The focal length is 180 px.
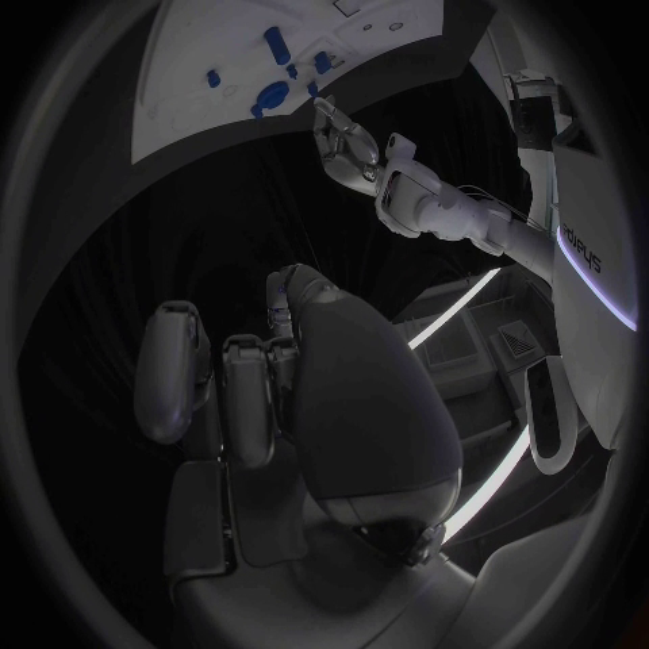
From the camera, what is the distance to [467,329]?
2.015m

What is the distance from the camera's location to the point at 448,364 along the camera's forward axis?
201.6 centimetres

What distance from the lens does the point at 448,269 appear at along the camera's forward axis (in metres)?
1.162

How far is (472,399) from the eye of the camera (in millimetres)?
1922

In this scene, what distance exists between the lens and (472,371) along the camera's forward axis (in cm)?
185.4

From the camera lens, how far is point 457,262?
110.9 cm

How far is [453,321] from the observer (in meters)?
2.110

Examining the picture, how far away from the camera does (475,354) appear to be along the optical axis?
189.4cm

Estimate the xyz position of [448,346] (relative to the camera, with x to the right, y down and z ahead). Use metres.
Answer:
(1.696, 0.244, 2.067)

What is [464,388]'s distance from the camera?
6.418 ft
